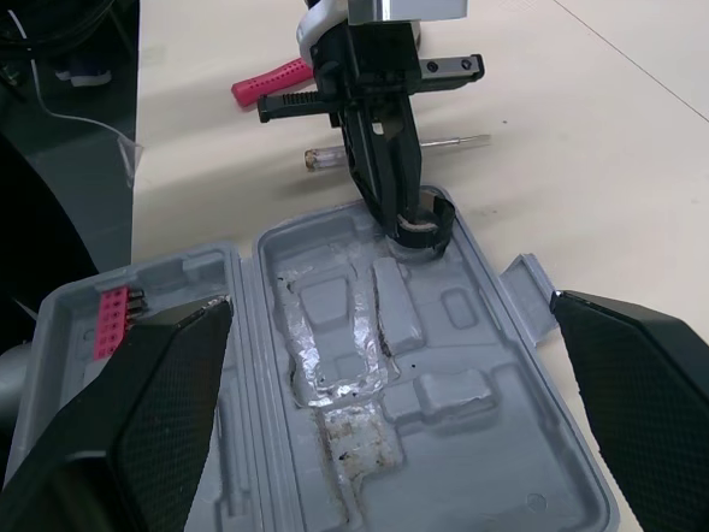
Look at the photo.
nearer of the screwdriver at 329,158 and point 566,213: point 566,213
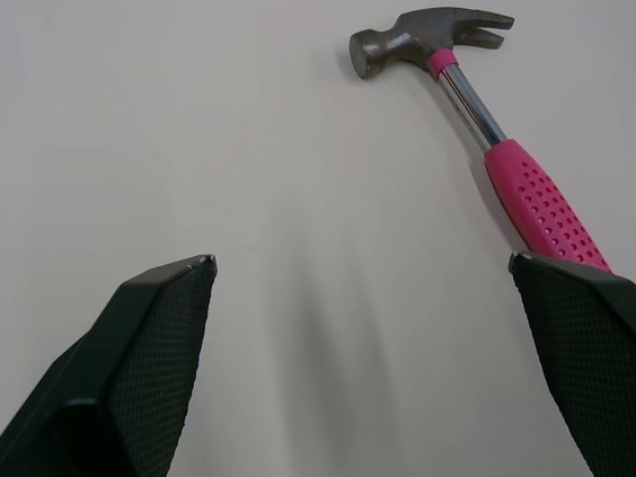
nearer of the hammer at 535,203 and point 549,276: point 549,276
